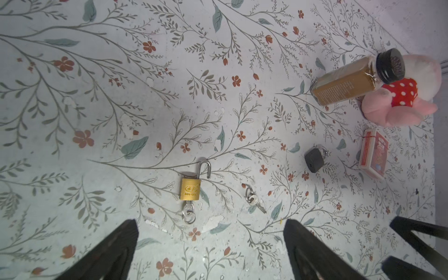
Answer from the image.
Q: Along the line the hand is pointing, how far ahead of the fingertips does the spice jar lie? Roughly is fine. Tell me briefly.
A: 18 centimetres ahead.
Q: How much further along its pointing direction must the tool tip go to reach the level of the thin metal key? Roughly is fine. Tell me briefly.
A: Around 11 centimetres forward.
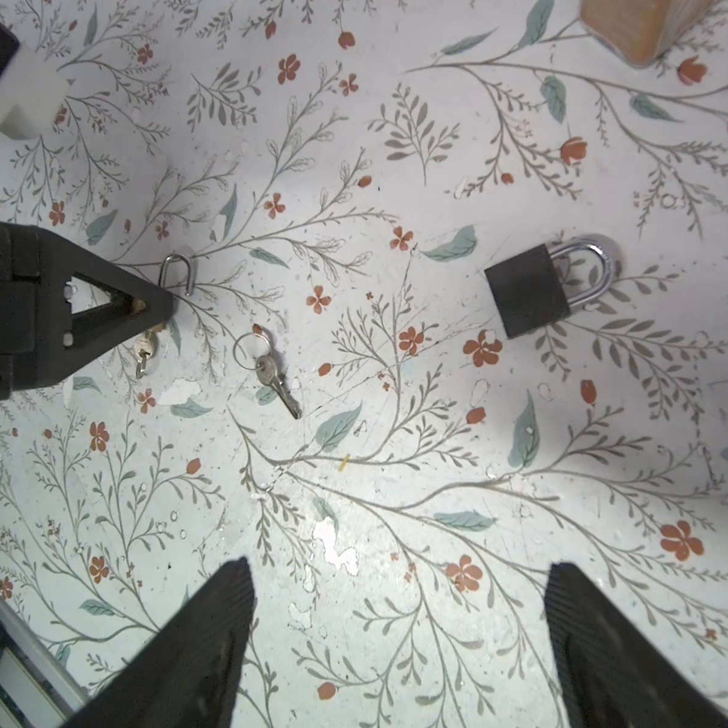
Q: Along the line the hand is pointing, how far ahead of the fingertips does the black padlock lie? Roughly is fine. Tell me briefly.
A: 11 centimetres ahead.
